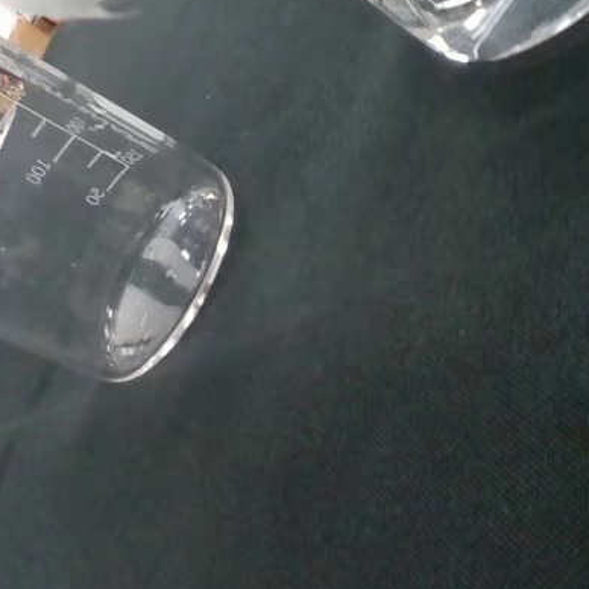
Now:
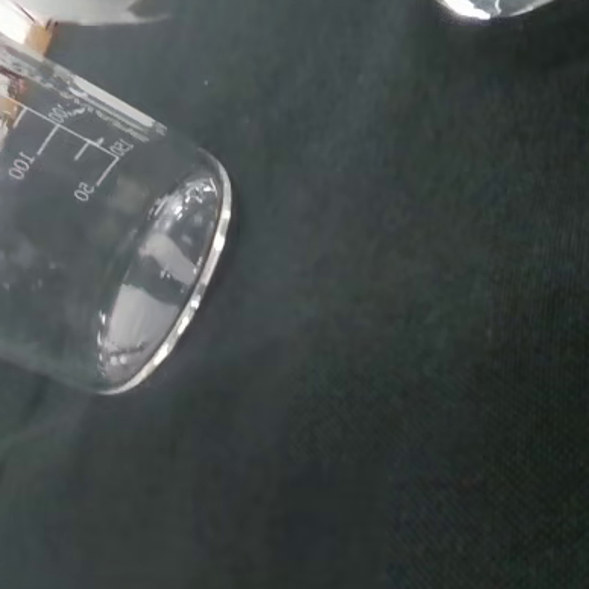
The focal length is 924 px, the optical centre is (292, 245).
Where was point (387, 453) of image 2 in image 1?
[373, 431]
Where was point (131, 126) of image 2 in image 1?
[143, 139]
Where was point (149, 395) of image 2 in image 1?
[154, 383]
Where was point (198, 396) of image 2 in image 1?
[201, 384]
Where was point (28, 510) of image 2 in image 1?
[36, 487]
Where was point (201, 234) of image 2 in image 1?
[204, 238]
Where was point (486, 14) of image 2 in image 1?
[466, 58]
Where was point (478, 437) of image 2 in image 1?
[450, 418]
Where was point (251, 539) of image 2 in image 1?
[251, 506]
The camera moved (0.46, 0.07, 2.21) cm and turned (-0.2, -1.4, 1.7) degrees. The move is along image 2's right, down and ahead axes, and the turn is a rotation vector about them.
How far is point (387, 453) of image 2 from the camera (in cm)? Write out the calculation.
Same point in image 1: (373, 431)
Lens distortion: small
Corrected for the turn = (373, 431) rotated by (0.2, 1.4, -1.7) degrees = (401, 425)
Shift in y = 425 − 453 = -28 px
Pixels from centre = 425 − 245 = 180 px
Depth = (focal length × move down − pixels from centre × move ahead) ÷ shift = (924 × 0.07 − 180 × 2.21) ÷ (-28) = (64.68 − 397.8) ÷ (-28) = -333.12 ÷ (-28) = 11.9 cm
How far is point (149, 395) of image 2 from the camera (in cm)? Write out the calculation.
Same point in image 1: (154, 383)
Lens distortion: small
Corrected for the turn = (154, 383) rotated by (0.2, 1.4, -1.7) degrees = (181, 383)
Shift in x = 181 − 149 = 32 px
Pixels from centre = 181 − 292 = -111 px
Depth = (focal length × move right − pixels from centre × move ahead) ÷ shift = (924 × 0.46 − (-111) × 2.21) ÷ 32 = (425.04 − (-245.31)) ÷ 32 = 670.35 ÷ 32 = 20.9 cm
